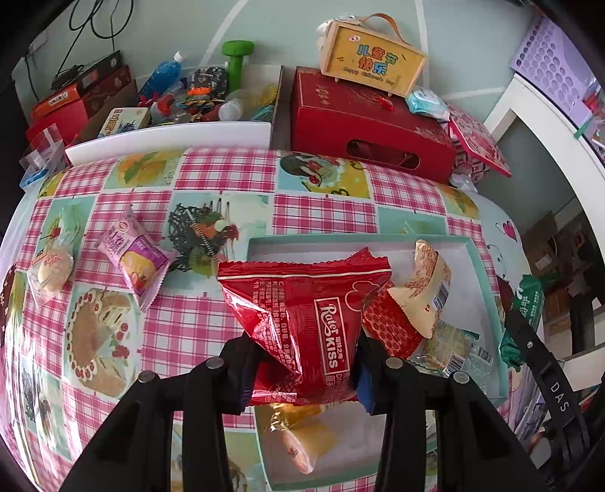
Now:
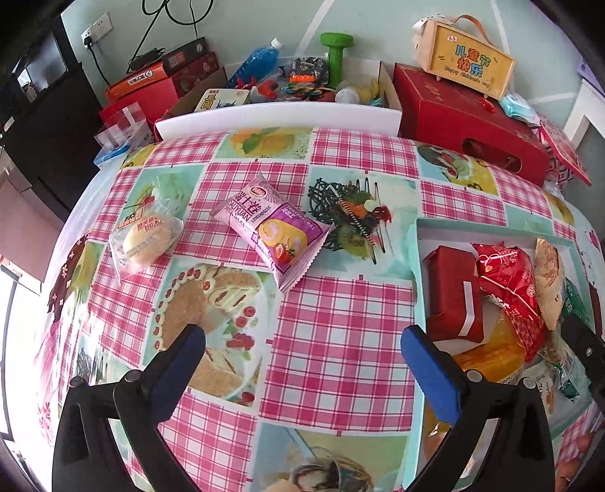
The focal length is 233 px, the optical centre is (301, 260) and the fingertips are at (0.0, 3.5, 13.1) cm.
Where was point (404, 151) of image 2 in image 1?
[265, 165]
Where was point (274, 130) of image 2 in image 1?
[153, 156]
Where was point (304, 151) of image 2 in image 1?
[171, 177]
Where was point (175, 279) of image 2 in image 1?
[76, 303]
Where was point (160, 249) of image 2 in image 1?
[62, 280]
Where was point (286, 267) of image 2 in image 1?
[141, 290]
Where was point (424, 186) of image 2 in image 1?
[278, 200]
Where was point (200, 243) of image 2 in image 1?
[91, 270]
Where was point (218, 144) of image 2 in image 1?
[107, 174]
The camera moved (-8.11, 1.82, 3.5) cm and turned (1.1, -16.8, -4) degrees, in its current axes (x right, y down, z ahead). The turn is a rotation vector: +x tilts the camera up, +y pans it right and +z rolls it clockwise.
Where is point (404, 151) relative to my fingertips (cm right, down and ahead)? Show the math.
In image 1: (265, 165)
Lens distortion: too large to triangulate
Estimated depth ≈ 24.0 cm
Right of the camera ≈ 12.5 cm
Down from the camera ≈ -13.2 cm
From the fingertips = (right, down, depth) − fingertips = (12.5, -13.2, 24.0) − (0.0, 3.5, 13.1) = (12.5, -16.7, 10.9) cm
Would the fingertips close on that exact spot? no
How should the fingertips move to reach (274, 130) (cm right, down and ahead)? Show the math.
In image 1: (153, 156)
Lens distortion: too large to triangulate
Estimated depth ≈ 27.3 cm
Right of the camera ≈ -3.6 cm
Down from the camera ≈ -17.2 cm
From the fingertips = (right, down, depth) − fingertips = (-3.6, -17.2, 27.3) − (0.0, 3.5, 13.1) = (-3.6, -20.7, 14.2) cm
Would the fingertips close on that exact spot? no
